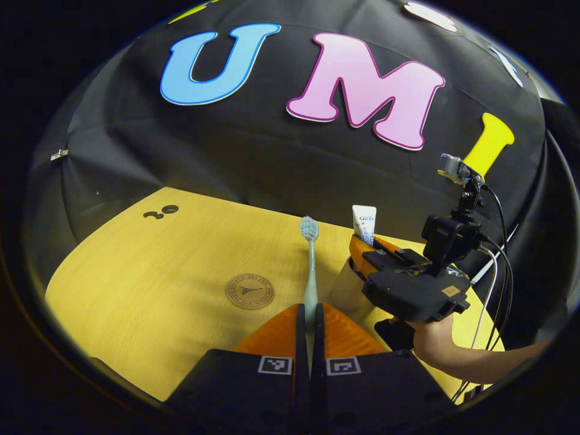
| lens-to-point [212, 310] distance | 262 mm |
| lens-to-point [380, 113] distance | 374 mm |
| lens-to-point [220, 171] distance | 530 mm |
| lens-to-point [433, 103] distance | 311 mm |
| lens-to-point [264, 288] distance | 332 mm |
